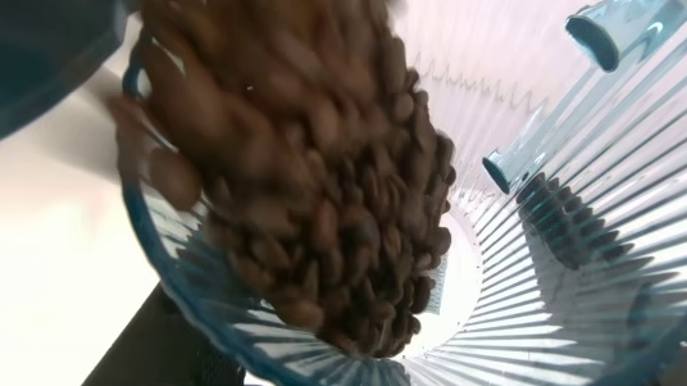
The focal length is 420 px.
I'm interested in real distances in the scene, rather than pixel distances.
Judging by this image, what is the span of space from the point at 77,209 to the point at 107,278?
0.195ft

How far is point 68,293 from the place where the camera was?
22.1cm

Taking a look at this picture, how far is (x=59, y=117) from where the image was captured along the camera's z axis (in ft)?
0.596

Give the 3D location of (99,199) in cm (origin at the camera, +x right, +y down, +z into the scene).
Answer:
(-12.7, 0.3, 22.2)

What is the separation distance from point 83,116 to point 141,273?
129mm

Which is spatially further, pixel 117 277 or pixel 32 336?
pixel 117 277

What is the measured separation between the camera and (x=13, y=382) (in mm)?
204

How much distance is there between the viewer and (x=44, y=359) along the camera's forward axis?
0.722ft

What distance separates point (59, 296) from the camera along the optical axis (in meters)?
0.216

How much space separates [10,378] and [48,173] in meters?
0.103

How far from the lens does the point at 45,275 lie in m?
0.202

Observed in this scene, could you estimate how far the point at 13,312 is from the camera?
19.1 cm

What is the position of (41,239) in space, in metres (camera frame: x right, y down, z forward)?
(-0.136, 0.021, 0.193)

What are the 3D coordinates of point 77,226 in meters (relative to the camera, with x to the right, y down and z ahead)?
(-0.132, 0.017, 0.213)

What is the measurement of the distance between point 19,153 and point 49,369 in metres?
0.127

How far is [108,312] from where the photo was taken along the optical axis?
0.262 m

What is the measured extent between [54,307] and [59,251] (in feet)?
0.104

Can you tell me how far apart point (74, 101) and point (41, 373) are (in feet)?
0.473

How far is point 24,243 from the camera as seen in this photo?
18.5cm
